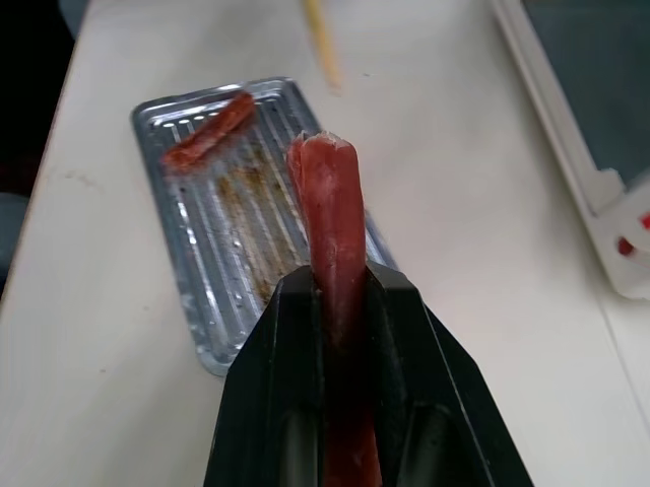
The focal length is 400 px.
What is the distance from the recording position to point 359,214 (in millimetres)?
93

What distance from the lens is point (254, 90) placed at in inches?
13.71

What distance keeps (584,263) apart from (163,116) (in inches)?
13.67

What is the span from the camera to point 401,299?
0.07 m

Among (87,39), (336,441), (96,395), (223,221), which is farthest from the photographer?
(87,39)

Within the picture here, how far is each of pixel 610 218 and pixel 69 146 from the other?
1.296 ft

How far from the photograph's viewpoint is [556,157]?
0.34 metres

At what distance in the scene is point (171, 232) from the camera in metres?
0.27

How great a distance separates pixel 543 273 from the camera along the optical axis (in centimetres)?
29.8

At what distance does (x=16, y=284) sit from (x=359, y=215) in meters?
0.26

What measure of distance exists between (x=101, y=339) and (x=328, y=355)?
22.5 centimetres

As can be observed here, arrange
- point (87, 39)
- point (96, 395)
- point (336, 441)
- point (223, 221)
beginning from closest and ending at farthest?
1. point (336, 441)
2. point (96, 395)
3. point (223, 221)
4. point (87, 39)

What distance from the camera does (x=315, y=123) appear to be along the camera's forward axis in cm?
33.7

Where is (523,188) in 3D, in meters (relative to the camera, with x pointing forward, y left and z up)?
(0.328, -0.167, 0.044)

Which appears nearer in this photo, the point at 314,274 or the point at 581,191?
the point at 314,274

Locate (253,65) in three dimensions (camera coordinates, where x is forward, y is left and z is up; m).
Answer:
(0.370, 0.061, 0.163)

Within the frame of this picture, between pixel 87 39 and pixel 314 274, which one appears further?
pixel 87 39

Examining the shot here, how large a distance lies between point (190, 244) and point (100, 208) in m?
0.08

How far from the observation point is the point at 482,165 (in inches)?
13.20

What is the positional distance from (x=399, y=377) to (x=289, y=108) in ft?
1.04

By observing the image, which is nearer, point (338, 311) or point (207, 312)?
point (338, 311)

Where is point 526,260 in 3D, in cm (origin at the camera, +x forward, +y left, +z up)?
(30.2, -15.6, -1.4)

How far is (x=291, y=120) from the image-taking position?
1.105ft
